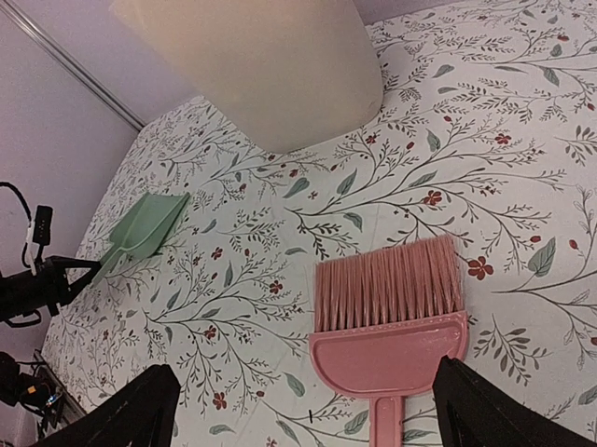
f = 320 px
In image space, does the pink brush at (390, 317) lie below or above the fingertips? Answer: above
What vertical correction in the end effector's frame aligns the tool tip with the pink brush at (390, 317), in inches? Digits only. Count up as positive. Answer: -2.6
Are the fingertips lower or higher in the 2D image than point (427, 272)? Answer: lower
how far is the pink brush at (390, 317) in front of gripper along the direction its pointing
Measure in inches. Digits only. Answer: 4.1
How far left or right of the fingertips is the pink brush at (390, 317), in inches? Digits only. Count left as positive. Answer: -2.5
